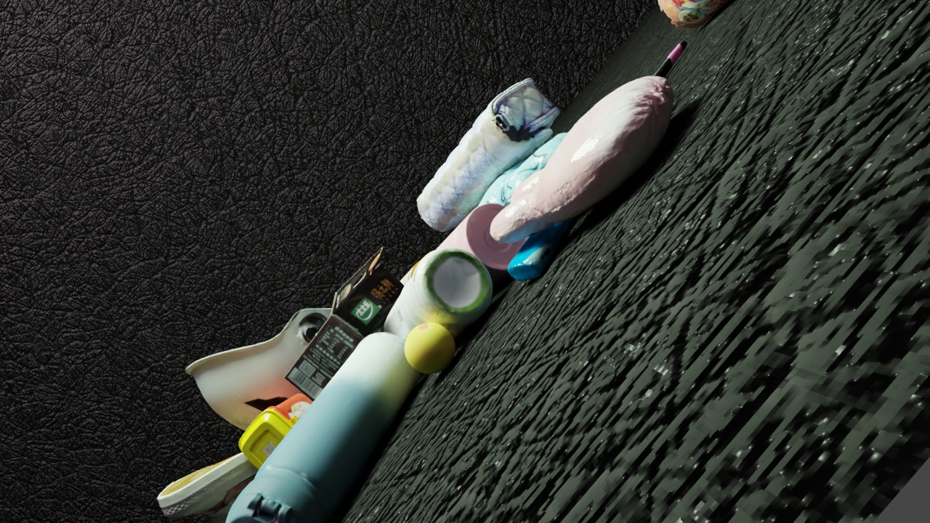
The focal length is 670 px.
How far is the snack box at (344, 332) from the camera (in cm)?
67.4
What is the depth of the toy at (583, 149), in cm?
48.6
